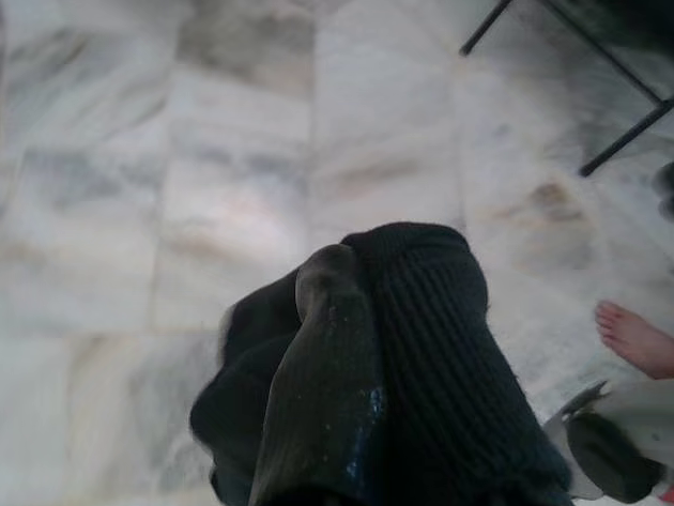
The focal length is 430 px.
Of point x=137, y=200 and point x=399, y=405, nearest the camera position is point x=399, y=405.
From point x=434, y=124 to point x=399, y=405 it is 95 centimeters.
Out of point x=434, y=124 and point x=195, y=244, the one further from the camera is point x=434, y=124.
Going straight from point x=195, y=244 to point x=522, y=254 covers 64 centimeters.
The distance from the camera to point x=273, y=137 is 87 centimeters.
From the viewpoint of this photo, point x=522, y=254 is 87 centimeters away.
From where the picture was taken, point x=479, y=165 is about 92 centimeters away.
